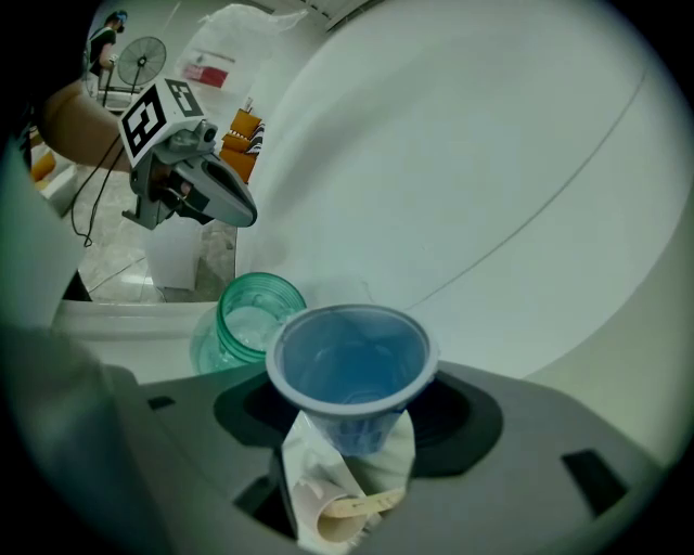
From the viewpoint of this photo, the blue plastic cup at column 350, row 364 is 4 inches away.
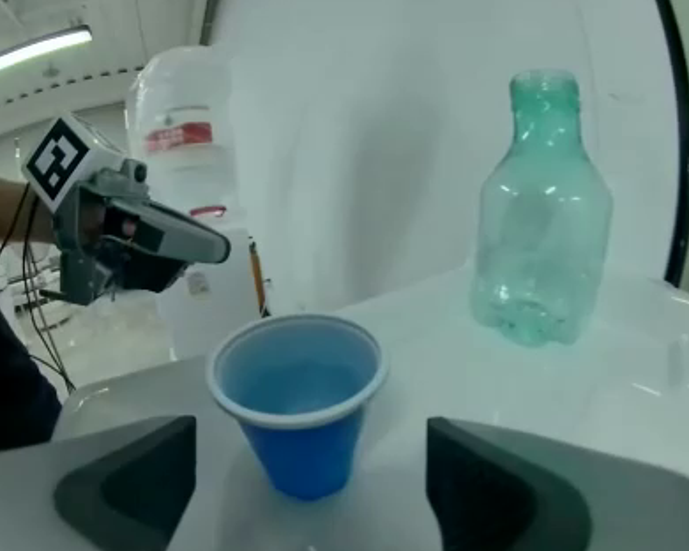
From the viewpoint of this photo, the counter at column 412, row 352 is 9 inches away.
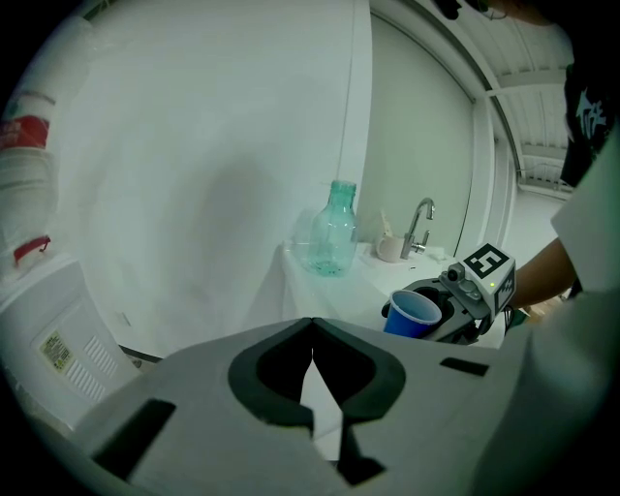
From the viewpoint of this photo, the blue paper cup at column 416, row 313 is 7 inches away.
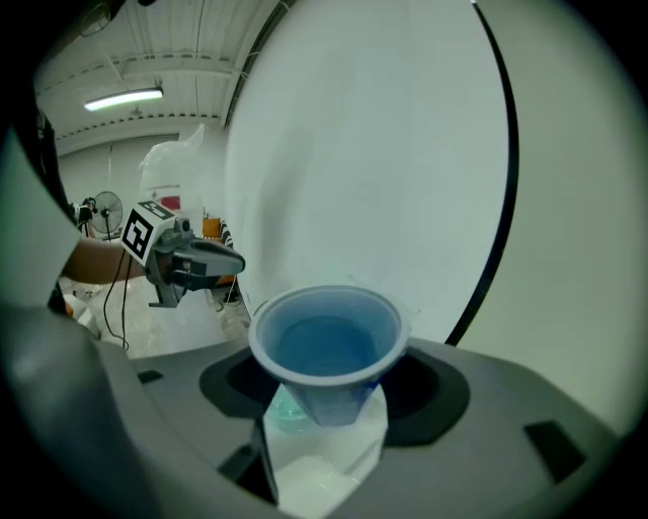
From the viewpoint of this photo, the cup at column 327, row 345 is 4 inches away.
